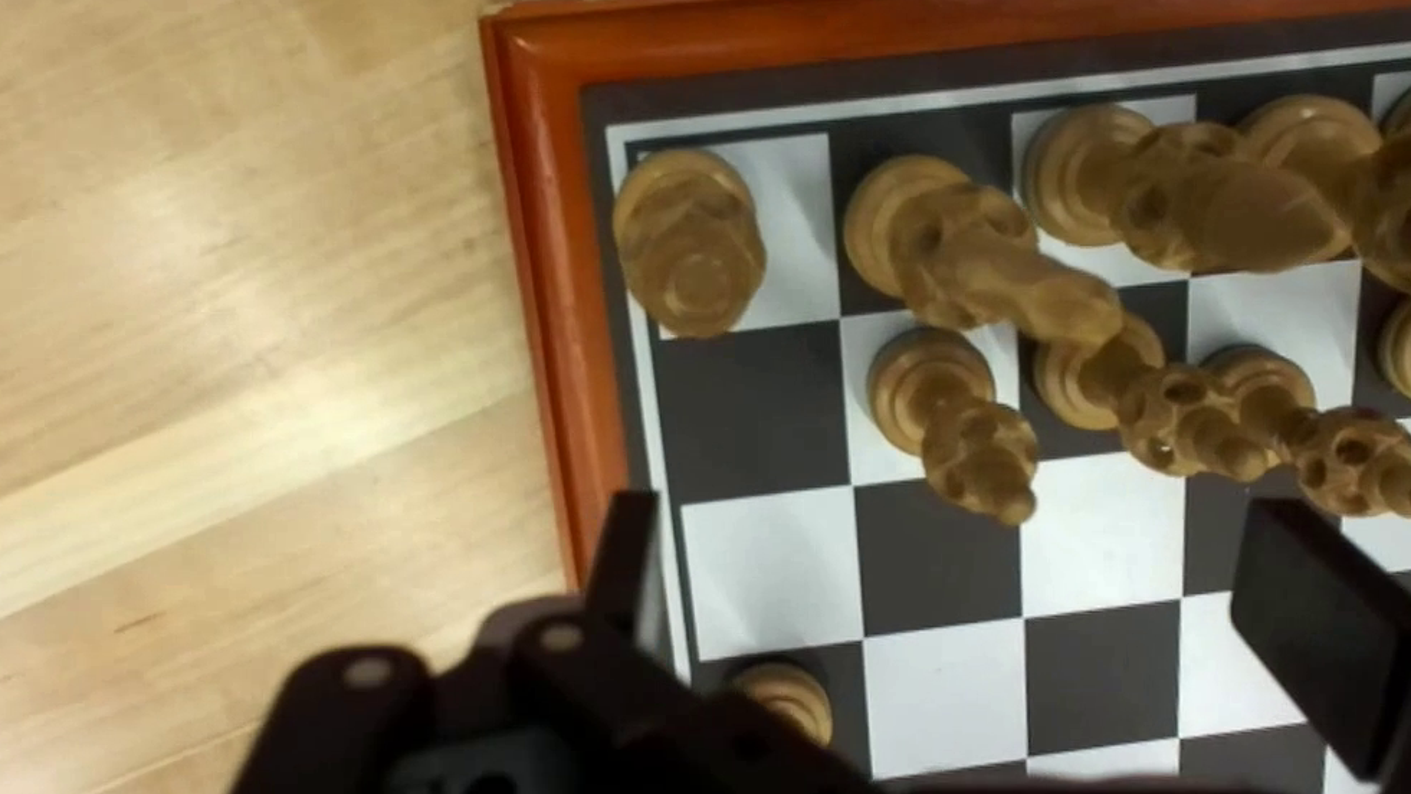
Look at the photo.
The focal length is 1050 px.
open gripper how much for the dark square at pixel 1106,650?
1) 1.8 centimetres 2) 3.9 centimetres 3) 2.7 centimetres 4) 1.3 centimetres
2
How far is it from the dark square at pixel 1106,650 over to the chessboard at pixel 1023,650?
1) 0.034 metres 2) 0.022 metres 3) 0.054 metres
2
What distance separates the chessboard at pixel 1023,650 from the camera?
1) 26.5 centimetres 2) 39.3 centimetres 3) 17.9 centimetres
1
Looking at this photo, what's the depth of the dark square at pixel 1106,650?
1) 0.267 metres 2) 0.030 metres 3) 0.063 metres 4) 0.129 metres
1
